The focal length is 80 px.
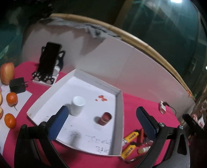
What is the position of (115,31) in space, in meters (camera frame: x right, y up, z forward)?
(0.058, 0.243, 0.318)

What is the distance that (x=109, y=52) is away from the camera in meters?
0.345

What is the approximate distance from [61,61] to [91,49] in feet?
0.453

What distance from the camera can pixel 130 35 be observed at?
0.332m

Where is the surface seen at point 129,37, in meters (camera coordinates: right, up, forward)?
(0.129, 0.227, 0.335)

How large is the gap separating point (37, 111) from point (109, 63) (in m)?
0.343

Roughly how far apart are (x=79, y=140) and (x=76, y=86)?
0.228 m

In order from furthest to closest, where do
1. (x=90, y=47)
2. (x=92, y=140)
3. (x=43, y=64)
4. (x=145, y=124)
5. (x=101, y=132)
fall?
1. (x=90, y=47)
2. (x=43, y=64)
3. (x=101, y=132)
4. (x=92, y=140)
5. (x=145, y=124)

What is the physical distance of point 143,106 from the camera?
0.425m

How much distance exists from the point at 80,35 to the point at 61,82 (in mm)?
209

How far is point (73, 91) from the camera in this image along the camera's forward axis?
0.309 metres

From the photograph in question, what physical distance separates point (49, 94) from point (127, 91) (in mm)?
399

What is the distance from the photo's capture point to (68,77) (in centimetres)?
33.7

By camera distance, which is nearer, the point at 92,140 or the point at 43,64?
the point at 92,140

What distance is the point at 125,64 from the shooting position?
0.376 m

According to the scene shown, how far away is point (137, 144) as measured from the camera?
20.4 centimetres

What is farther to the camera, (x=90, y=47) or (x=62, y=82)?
(x=90, y=47)

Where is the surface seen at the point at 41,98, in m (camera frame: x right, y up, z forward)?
(-0.173, -0.040, 0.177)

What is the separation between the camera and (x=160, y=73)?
41.5 cm

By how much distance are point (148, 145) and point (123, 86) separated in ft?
1.078

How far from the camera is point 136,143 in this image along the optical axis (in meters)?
0.211

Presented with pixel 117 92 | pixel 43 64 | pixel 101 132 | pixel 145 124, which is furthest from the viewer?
pixel 117 92

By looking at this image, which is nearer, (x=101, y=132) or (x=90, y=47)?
(x=101, y=132)
